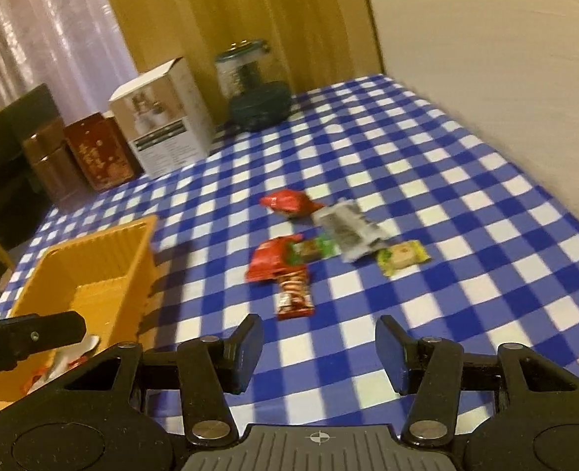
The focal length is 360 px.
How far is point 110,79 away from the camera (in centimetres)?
143.5

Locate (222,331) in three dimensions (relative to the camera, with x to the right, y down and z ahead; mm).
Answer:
(-65, 92, 344)

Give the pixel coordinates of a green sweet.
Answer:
[314,249]

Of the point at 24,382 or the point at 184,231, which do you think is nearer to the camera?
the point at 24,382

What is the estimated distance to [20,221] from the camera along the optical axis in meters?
0.91

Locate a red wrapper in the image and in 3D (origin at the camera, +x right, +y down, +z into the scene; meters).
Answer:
[270,261], at (-0.019, 0.025, 0.365)

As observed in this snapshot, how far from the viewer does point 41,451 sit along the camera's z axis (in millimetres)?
44

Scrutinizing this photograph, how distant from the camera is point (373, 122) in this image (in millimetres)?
577

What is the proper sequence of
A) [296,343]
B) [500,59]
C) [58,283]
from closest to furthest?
[296,343], [500,59], [58,283]

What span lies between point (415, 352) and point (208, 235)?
414 mm

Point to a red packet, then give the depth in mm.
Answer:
(287, 202), 407 mm

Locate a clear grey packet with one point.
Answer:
(349, 231)

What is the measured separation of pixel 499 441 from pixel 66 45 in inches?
72.66

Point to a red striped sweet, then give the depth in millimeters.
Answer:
(293, 293), 337 millimeters

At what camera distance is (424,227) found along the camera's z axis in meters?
0.36

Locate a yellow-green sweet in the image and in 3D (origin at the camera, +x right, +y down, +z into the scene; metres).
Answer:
(401, 257), at (0.103, 0.020, 0.328)

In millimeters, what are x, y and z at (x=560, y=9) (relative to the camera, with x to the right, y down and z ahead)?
(227, -195, 207)

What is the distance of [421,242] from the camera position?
34.7cm

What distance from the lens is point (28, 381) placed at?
34.6 centimetres

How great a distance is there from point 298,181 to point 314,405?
0.32m

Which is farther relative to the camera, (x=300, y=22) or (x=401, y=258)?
(x=300, y=22)

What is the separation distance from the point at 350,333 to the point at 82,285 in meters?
0.40

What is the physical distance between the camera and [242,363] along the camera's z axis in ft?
0.33
